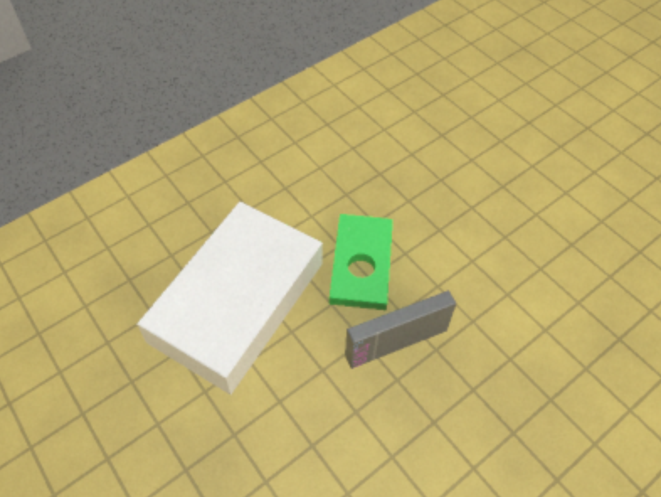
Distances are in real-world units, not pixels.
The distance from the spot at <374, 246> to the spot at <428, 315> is 8 centimetres.
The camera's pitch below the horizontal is 57 degrees.
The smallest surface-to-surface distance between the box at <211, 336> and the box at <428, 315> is 5 centimetres.
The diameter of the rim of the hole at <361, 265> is 2 centimetres.
